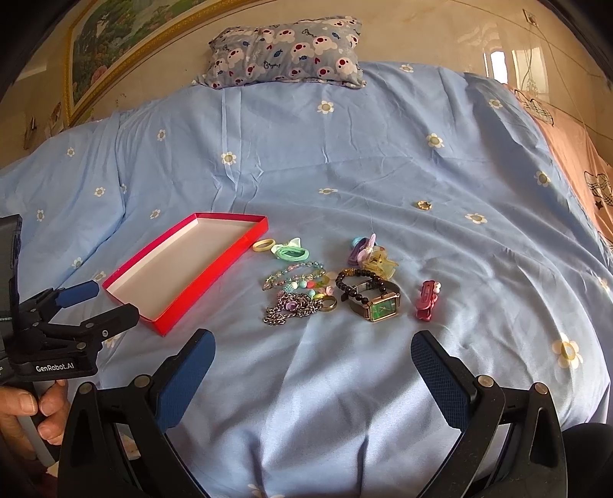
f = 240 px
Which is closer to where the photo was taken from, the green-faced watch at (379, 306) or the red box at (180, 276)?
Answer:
the green-faced watch
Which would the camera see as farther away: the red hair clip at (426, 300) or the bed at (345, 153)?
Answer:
the bed
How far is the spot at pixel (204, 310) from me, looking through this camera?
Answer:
27.4cm
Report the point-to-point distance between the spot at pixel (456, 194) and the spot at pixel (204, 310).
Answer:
54.5cm
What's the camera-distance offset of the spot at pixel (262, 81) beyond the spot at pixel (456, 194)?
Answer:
13.6cm
